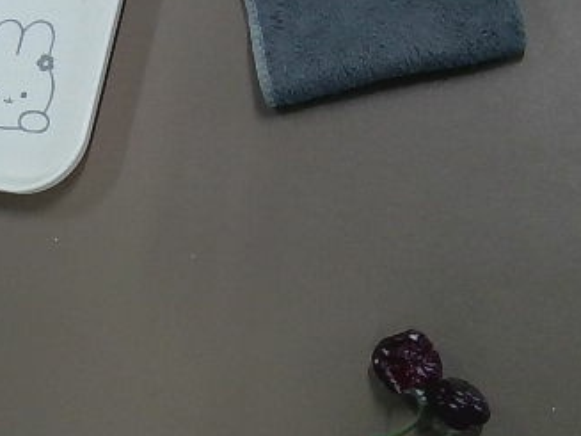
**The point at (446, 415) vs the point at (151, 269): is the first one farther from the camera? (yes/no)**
no

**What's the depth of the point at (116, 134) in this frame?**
42.1 cm

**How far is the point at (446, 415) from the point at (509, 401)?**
3.2 cm

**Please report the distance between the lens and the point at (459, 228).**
37.3 cm

